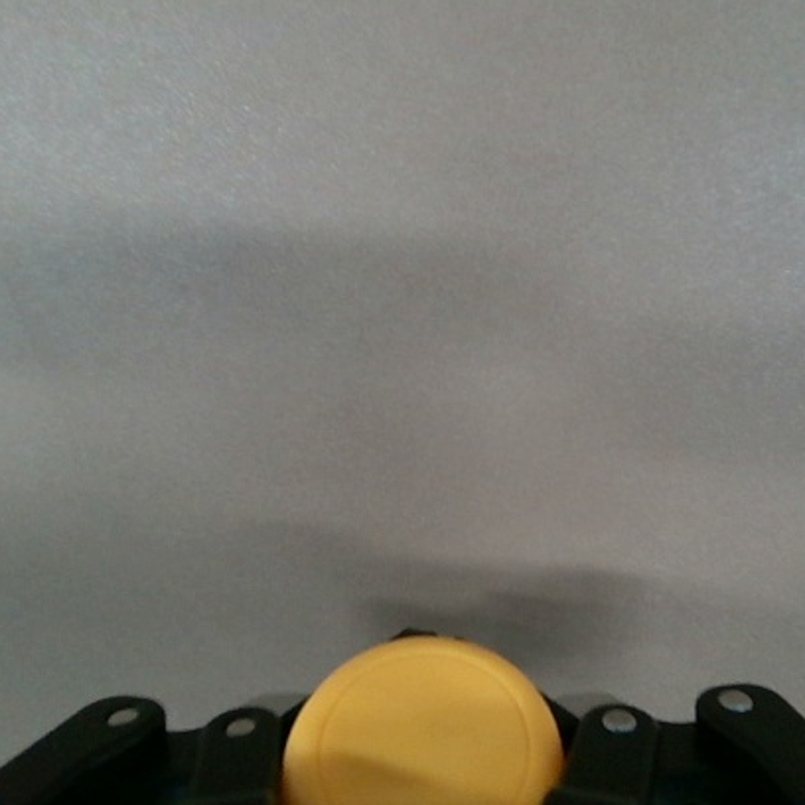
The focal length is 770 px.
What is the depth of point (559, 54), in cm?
15.6
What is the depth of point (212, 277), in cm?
16.9
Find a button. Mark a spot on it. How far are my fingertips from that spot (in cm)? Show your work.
Where the fingertips would meet: at (433, 656), depth ≈ 16.4 cm
Button: at (425, 744), depth ≈ 10.2 cm
Ahead = object depth - fingertip depth = 10.2 - 16.4 = -6.2 cm
Right of the fingertips ≈ 0.3 cm
Down from the fingertips ≈ -1.0 cm
Distance = √(ahead² + right² + down²) = √((-6.2)² + 0.3² + (-1.0)²) = 6.3 cm
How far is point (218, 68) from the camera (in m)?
0.162
